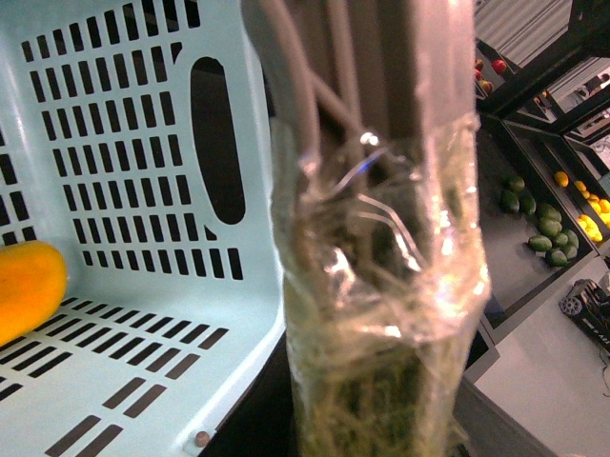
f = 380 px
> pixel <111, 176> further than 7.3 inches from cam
Yes.
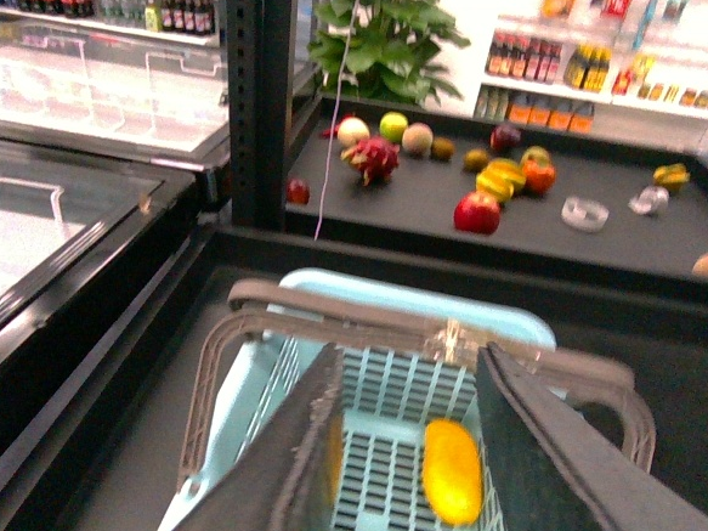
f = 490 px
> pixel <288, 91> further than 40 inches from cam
No.
